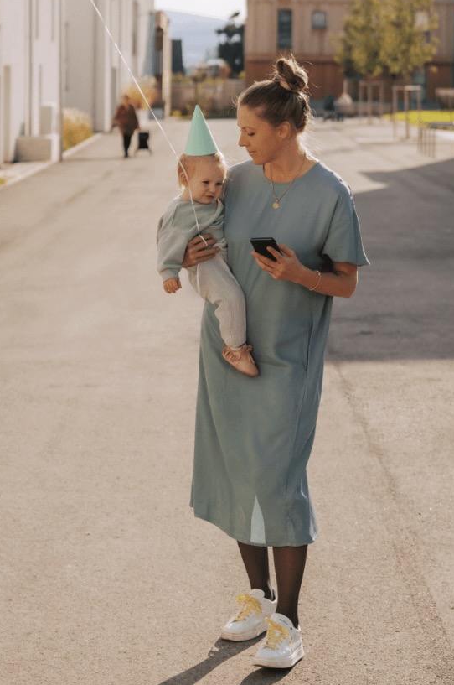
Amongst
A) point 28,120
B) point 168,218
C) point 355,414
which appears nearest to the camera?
point 168,218

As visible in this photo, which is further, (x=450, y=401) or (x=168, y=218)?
(x=450, y=401)

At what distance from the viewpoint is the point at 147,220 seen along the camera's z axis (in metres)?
21.2

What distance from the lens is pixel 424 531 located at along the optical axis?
589cm

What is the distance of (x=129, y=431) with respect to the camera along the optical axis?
305 inches

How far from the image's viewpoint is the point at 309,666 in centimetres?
439

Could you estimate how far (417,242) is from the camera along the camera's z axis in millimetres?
18357

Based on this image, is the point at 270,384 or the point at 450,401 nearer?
the point at 270,384

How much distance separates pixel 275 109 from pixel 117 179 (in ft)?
86.2

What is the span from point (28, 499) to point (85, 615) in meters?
1.61

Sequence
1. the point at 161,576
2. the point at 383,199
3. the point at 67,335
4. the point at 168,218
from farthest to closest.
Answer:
the point at 383,199
the point at 67,335
the point at 161,576
the point at 168,218

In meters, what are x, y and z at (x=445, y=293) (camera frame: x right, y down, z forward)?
(2.25, -0.51, 13.53)

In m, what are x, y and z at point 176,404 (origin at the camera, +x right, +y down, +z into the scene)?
(-0.33, 0.40, 8.46)

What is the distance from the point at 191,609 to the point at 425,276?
410 inches

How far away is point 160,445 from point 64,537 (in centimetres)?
168

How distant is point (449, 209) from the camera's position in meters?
23.6

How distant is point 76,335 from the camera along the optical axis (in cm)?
1098

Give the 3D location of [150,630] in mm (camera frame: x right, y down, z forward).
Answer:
(-273, 1026, 4693)

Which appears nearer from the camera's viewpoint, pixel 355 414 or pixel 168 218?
pixel 168 218

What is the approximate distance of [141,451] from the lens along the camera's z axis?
7.29 meters

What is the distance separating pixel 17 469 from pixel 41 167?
91.7 ft

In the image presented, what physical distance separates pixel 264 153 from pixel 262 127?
8cm

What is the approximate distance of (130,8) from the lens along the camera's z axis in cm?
6784
